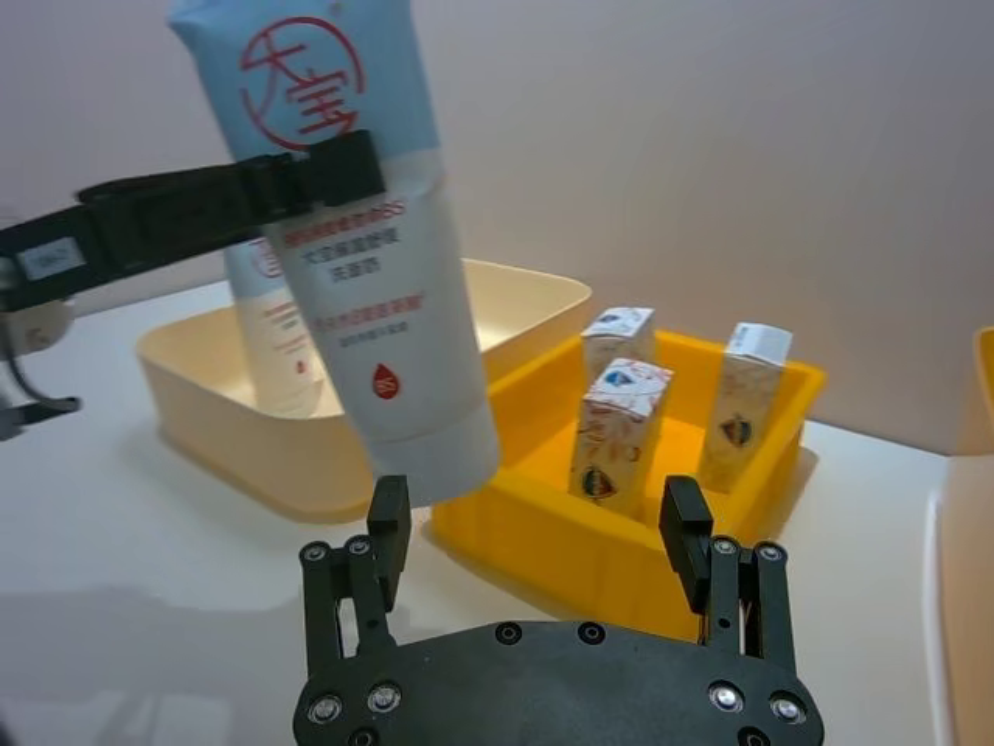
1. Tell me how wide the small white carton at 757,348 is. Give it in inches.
1.2
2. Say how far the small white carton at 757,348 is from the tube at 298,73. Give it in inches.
11.8
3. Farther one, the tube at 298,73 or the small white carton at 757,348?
small white carton
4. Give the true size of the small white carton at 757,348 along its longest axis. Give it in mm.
112
